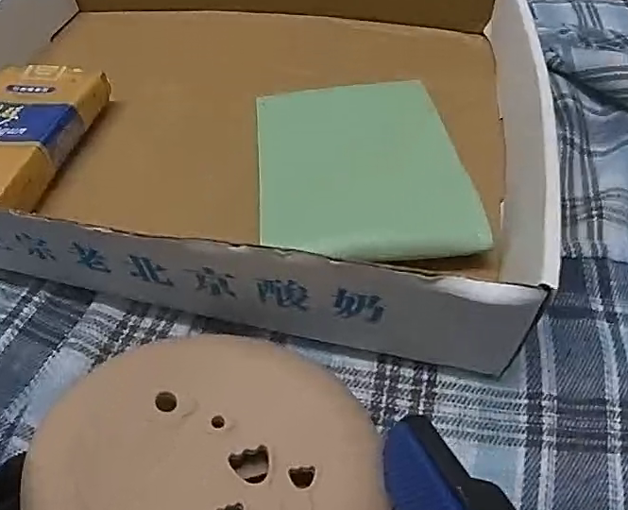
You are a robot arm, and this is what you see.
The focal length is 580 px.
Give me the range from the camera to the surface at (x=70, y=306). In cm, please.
17.0 centimetres
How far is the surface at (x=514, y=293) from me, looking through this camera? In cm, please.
12.4 centimetres
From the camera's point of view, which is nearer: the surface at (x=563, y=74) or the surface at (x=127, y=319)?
The surface at (x=127, y=319)
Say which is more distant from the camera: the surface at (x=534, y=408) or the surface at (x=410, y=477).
The surface at (x=534, y=408)
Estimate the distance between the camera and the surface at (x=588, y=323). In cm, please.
16.3 centimetres
